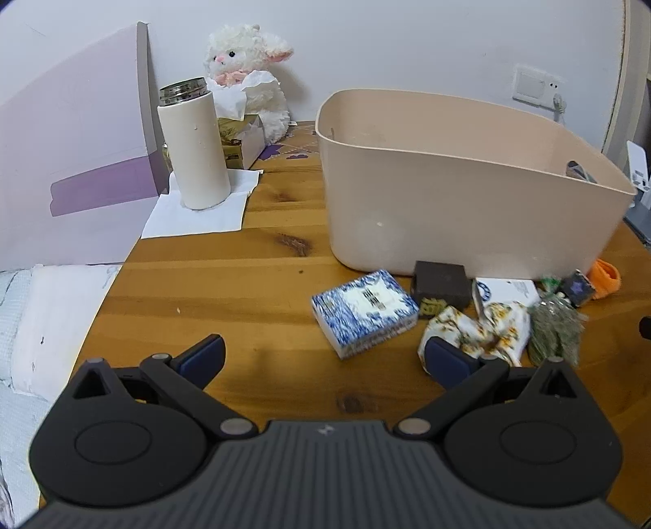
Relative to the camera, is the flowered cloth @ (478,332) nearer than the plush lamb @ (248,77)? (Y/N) Y
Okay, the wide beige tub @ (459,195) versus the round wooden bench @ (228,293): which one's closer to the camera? the wide beige tub
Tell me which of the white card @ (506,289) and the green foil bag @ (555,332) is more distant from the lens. the white card
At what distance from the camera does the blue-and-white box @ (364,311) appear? approximately 20.9 cm
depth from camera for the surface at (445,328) approximately 20.5 cm
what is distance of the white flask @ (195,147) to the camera approximately 29.1 cm
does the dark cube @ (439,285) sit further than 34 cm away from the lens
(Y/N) N
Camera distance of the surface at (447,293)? approximately 20.9 cm
